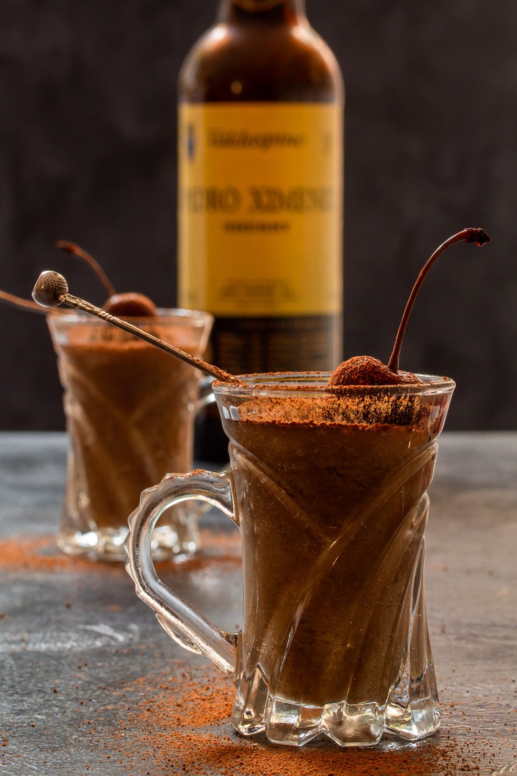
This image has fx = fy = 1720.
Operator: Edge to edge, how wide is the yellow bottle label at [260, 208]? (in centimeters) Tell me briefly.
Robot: Roughly 7.7 centimeters.
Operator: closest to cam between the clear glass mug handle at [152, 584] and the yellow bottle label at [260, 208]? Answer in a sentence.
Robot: The clear glass mug handle is in front.
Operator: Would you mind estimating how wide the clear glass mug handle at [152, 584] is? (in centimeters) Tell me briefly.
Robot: Roughly 3.1 centimeters.
